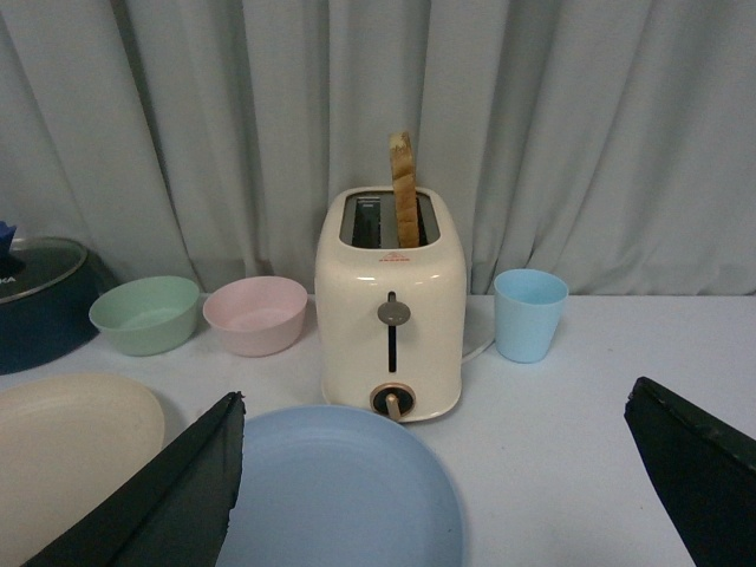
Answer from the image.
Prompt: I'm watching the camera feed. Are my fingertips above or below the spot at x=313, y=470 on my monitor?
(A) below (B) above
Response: B

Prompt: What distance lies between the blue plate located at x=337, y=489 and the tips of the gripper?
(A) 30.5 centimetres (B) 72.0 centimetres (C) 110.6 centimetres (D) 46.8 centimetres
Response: A

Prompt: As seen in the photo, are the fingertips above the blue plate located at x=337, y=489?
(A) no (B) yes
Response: B

